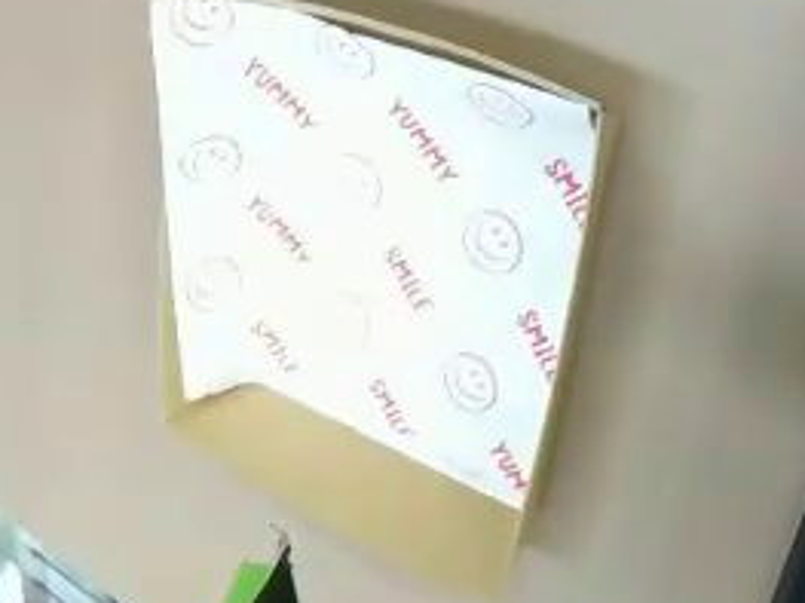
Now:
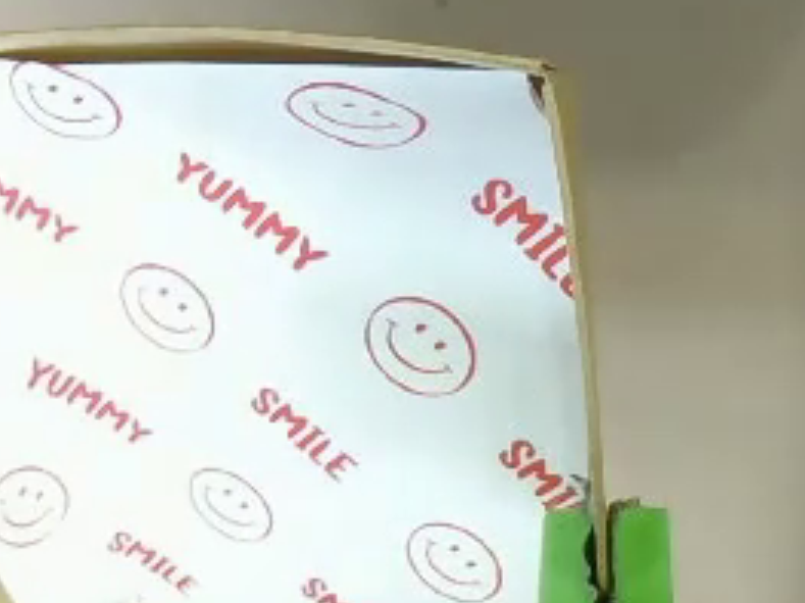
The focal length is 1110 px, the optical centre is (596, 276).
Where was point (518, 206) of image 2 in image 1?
moved
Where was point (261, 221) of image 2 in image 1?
moved
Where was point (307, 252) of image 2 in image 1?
moved
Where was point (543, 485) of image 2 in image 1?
moved
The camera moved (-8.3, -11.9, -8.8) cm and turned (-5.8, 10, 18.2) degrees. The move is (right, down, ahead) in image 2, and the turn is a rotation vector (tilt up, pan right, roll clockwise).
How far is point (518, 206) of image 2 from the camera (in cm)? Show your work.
Match in image 1: it moved, so can't triangulate
Estimated depth ≈ 13.0 cm
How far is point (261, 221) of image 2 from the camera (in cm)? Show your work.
Match in image 1: it moved, so can't triangulate
Estimated depth ≈ 13.5 cm
